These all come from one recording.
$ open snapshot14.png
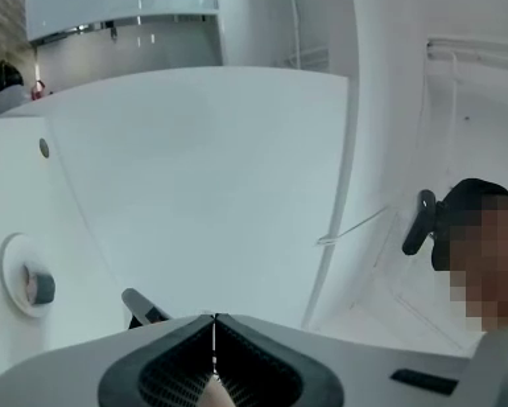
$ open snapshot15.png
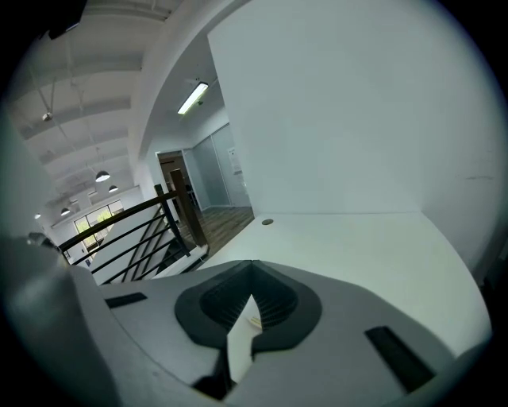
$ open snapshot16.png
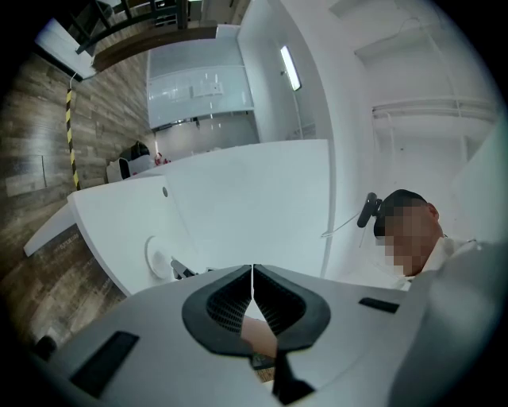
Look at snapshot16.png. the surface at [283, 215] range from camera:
1.041 meters.
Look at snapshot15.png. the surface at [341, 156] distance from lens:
0.402 meters.
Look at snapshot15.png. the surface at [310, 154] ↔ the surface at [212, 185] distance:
4.585 meters.
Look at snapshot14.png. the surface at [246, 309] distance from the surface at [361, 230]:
1.186 meters.
